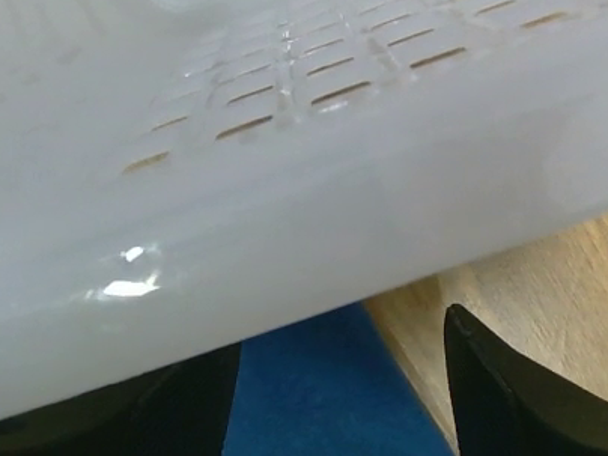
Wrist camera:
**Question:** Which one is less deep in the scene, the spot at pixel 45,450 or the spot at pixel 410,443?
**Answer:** the spot at pixel 45,450

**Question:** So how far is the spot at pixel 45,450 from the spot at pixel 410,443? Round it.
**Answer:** about 12 centimetres

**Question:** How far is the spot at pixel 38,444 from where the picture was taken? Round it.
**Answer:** about 7 centimetres

